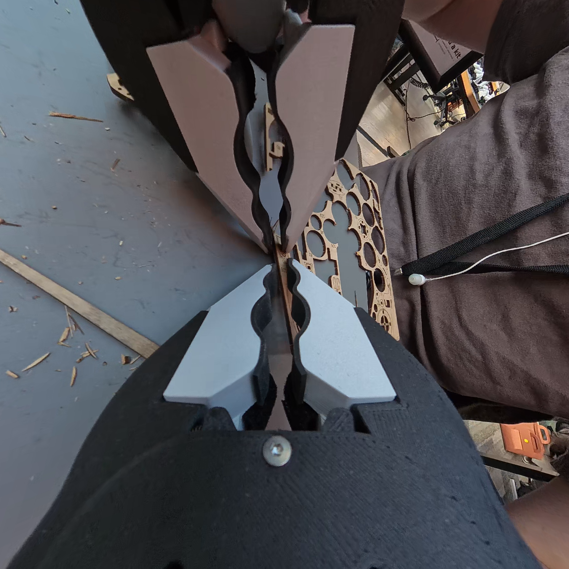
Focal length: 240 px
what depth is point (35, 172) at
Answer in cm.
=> approximately 9.2 cm
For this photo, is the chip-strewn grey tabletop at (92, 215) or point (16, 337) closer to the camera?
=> point (16, 337)
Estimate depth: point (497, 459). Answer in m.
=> approximately 1.501 m
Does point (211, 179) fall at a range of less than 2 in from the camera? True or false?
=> false
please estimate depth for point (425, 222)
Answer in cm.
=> approximately 26.9 cm
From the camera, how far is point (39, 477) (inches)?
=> approximately 3.1 in
